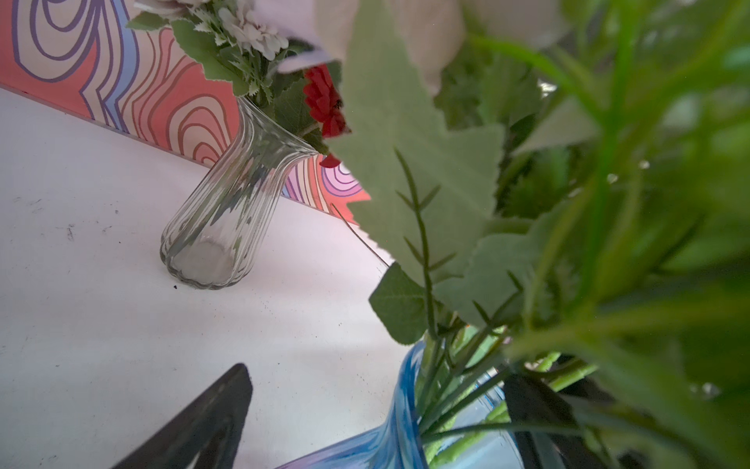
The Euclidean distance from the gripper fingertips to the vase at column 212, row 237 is 269 mm.
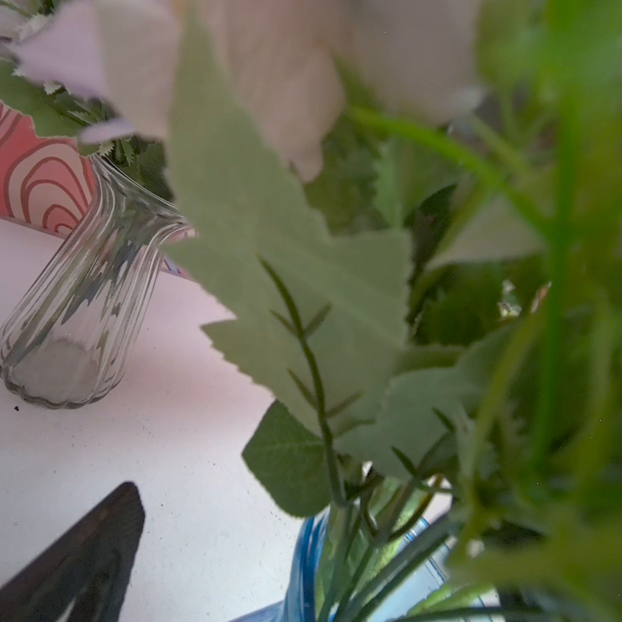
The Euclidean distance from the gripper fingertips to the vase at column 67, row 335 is 272 mm.
